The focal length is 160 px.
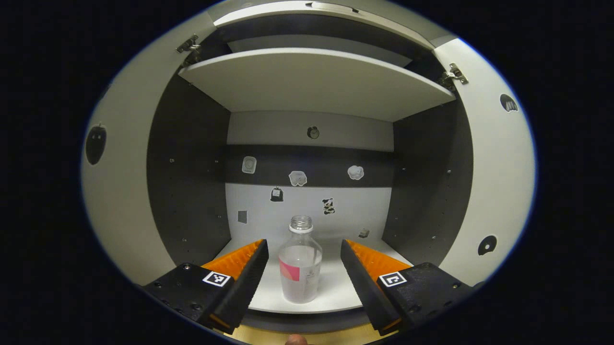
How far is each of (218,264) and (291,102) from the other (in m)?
0.371

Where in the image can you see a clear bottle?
(300, 270)

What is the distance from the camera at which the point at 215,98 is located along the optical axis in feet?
0.878

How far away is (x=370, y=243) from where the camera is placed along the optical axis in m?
0.416

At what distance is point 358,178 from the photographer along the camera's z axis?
0.406 meters

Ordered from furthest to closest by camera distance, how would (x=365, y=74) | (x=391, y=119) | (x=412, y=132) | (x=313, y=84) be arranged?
(x=391, y=119), (x=412, y=132), (x=313, y=84), (x=365, y=74)

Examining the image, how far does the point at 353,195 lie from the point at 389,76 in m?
0.341

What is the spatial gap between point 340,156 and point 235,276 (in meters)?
0.378

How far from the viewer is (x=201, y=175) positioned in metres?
0.270

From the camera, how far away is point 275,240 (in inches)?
15.95

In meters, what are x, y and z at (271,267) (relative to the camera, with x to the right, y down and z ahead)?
(-0.085, 0.251, 0.299)

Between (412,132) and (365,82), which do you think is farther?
(412,132)

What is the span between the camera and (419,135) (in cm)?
28.6

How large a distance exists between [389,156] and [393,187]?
10.5cm

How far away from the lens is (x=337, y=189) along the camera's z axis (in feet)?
1.327

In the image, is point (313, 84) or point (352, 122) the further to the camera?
point (352, 122)

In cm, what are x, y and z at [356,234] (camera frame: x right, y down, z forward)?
(15.1, 20.7, 42.1)

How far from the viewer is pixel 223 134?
1.159ft
